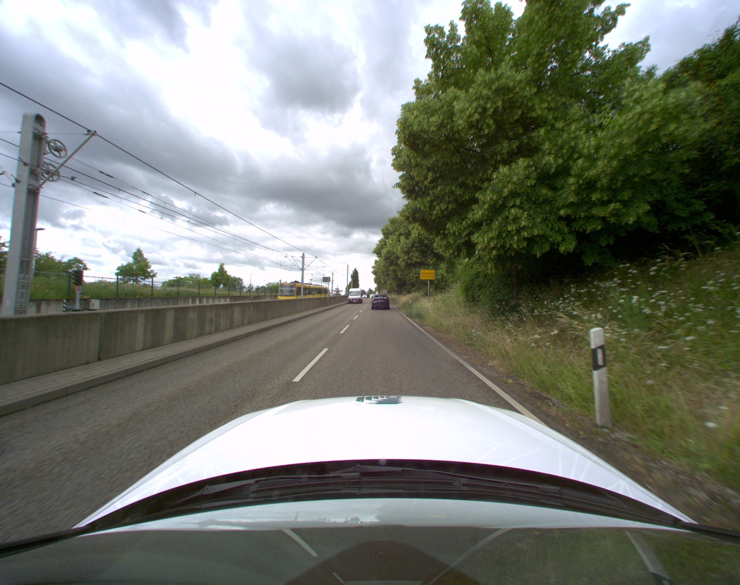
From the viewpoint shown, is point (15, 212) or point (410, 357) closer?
point (410, 357)

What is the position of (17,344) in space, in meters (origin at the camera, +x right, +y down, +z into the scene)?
(-5.83, 0.87, 4.52)

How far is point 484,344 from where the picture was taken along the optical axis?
713 centimetres

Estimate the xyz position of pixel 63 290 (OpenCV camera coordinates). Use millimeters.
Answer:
(-16044, 8, 14248)

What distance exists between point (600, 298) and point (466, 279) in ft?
26.3

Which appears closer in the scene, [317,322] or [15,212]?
[15,212]

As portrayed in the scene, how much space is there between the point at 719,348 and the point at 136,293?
24.3m

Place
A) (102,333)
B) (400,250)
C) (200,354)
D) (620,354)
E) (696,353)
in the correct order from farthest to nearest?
(400,250), (200,354), (102,333), (620,354), (696,353)

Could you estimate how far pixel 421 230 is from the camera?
34.3 ft

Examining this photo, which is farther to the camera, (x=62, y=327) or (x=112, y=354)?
(x=112, y=354)

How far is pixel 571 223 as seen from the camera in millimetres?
6632

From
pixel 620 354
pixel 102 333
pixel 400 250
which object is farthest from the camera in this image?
pixel 400 250

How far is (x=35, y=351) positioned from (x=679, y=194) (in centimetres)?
1336

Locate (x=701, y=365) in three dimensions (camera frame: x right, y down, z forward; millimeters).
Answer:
(4664, 1054, 3956)

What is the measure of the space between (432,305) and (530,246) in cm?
964

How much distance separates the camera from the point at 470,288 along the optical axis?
14.7m

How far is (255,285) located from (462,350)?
33120 mm

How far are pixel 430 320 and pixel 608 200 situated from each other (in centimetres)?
849

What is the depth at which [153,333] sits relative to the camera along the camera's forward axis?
724 centimetres

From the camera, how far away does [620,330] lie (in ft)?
17.6

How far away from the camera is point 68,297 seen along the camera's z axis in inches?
534

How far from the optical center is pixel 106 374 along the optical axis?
5038 mm

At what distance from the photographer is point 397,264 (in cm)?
2404
